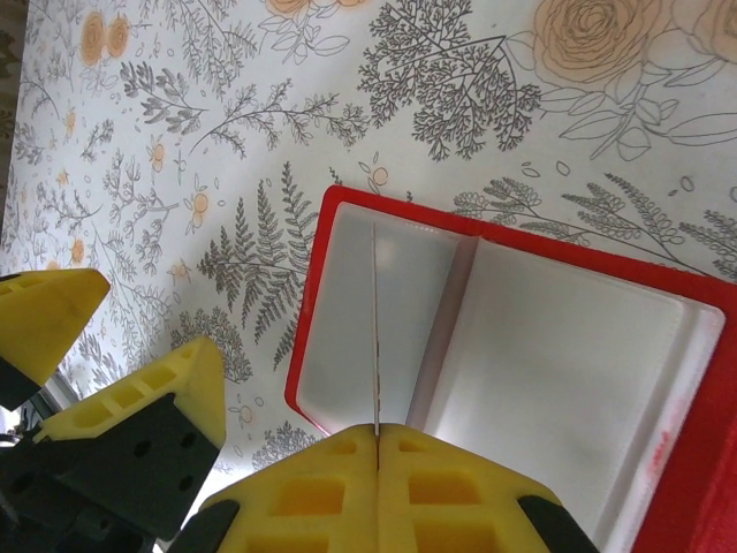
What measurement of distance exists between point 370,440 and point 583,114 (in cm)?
12.2

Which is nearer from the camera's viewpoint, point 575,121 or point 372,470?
point 372,470

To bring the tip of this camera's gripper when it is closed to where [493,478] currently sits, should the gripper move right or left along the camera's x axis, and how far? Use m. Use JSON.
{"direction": "right", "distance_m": 0.017}

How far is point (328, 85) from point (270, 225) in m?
0.072

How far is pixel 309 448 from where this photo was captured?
8.0 cm

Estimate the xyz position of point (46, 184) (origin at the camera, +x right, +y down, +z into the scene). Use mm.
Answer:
(-288, -81, 394)

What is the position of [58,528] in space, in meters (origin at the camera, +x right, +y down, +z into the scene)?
(-0.091, 0.073, 0.129)

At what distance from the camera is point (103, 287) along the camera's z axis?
0.237 meters

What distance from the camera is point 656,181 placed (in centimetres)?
13.1

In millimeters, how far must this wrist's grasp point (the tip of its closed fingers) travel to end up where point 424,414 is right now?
86

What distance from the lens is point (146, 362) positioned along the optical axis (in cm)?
29.7

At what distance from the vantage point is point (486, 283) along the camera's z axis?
159mm

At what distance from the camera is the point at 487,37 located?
6.30 inches

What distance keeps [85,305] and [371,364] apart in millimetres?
156

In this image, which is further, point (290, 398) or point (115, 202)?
point (115, 202)

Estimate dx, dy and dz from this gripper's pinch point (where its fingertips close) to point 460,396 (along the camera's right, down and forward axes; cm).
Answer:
(3.2, 0.9, 7.4)

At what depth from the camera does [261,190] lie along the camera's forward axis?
22.9 cm

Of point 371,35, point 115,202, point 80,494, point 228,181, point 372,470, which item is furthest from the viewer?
point 115,202

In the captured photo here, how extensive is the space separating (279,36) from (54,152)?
27.9 cm

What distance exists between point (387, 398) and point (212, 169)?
0.162 meters

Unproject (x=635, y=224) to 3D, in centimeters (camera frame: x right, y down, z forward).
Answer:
(7.9, -1.6, 13.4)

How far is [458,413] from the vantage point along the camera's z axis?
0.168 metres

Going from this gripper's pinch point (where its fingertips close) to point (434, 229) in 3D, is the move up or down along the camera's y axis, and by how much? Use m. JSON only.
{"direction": "up", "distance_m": 0.052}

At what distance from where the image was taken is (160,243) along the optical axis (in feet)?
0.939

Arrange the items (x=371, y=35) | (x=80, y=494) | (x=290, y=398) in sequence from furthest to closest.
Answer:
(x=290, y=398), (x=371, y=35), (x=80, y=494)

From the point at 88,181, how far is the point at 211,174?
0.159m
